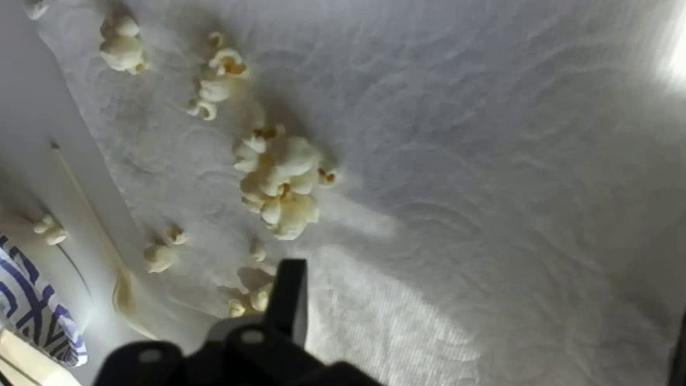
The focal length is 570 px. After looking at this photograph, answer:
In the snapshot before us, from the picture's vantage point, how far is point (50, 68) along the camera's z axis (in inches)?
11.28

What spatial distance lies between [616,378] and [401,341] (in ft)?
0.28

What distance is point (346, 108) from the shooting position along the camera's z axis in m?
0.18

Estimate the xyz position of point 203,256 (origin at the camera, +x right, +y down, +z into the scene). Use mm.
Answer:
(-73, 33, 297)

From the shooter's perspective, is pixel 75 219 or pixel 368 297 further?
pixel 75 219

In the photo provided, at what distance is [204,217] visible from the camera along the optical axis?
0.27 m

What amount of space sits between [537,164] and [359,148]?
5.9 centimetres

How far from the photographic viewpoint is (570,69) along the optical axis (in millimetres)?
137

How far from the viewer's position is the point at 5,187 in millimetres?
421

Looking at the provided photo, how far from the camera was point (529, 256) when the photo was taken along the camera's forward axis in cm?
17.3

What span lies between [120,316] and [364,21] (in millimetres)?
339

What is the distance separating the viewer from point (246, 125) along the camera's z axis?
219 millimetres

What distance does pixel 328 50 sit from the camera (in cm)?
17.7

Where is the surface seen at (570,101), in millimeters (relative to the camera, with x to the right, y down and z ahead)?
(56, -22, 141)

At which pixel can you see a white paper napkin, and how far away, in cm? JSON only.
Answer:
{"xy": [511, 170], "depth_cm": 16.1}

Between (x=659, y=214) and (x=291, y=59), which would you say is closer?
(x=659, y=214)

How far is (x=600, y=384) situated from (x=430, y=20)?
0.422 ft

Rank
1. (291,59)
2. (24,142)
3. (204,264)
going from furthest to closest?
(24,142), (204,264), (291,59)
